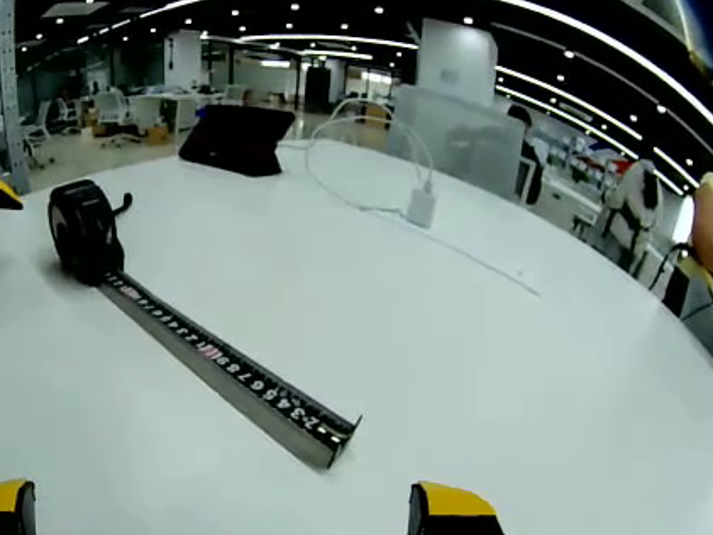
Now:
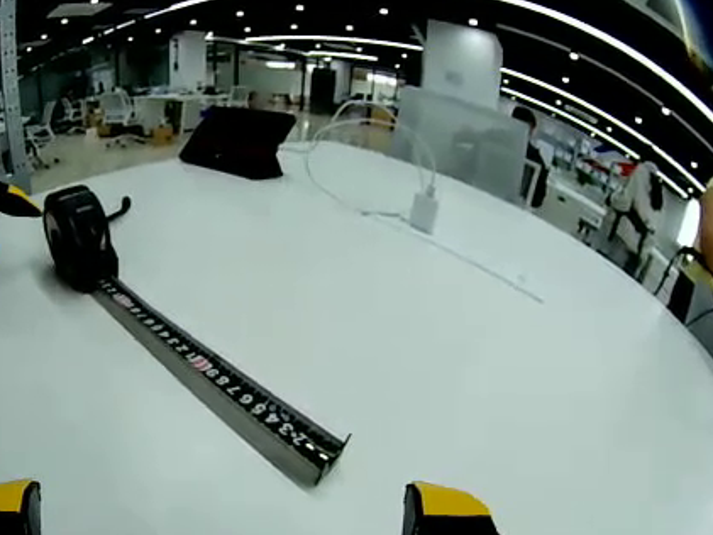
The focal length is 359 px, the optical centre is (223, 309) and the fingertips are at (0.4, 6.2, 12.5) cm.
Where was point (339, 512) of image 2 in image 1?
[347, 501]
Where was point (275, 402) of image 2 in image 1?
[285, 387]
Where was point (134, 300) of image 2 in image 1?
[141, 292]
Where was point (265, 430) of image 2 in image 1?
[277, 416]
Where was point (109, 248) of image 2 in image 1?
[115, 241]
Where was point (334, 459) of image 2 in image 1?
[345, 442]
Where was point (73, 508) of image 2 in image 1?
[73, 506]
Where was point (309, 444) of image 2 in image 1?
[321, 428]
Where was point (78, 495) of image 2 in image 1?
[77, 491]
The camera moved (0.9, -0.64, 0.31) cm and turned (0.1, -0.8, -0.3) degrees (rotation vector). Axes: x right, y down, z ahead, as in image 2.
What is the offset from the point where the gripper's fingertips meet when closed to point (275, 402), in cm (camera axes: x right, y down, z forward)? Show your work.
Same point in image 1: (285, 387)
Lens distortion: small
With the camera's turn undone = (285, 387) rotated by (-0.1, 0.8, 0.3) degrees = (290, 388)
Shift in x = 290 - 275 = 15 px
Pixels from centre = 290 - 223 = 67 px
Depth = (focal length * move right - pixels from centre * move ahead) / shift = (359 * 0.9 - 67 * 0.31) / 15 = (323.1 - 20.77) / 15 = 302.33 / 15 = 20.2 cm
Right of the camera ≈ 3.0 cm
Down from the camera ≈ 5.4 cm
From the fingertips = (right, down, depth) - fingertips = (3.0, 5.4, 20.2) - (0.4, 6.2, 12.5) = (2.6, -0.8, 7.7) cm
Between the fingers? no
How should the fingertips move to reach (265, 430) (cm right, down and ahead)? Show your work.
Same point in image 1: (277, 416)
Lens distortion: small
With the camera's turn undone = (277, 416) rotated by (-0.1, 0.8, 0.3) degrees = (282, 417)
Shift in x = 282 - 265 = 17 px
Pixels from centre = 282 - 223 = 59 px
Depth = (focal length * move right - pixels from centre * move ahead) / shift = (359 * 0.9 - 59 * 0.31) / 17 = (323.1 - 18.29) / 17 = 304.81 / 17 = 17.9 cm
Right of the camera ≈ 2.2 cm
Down from the camera ≈ 6.4 cm
From the fingertips = (right, down, depth) - fingertips = (2.2, 6.4, 17.9) - (0.4, 6.2, 12.5) = (1.8, 0.2, 5.4) cm
Between the fingers? no
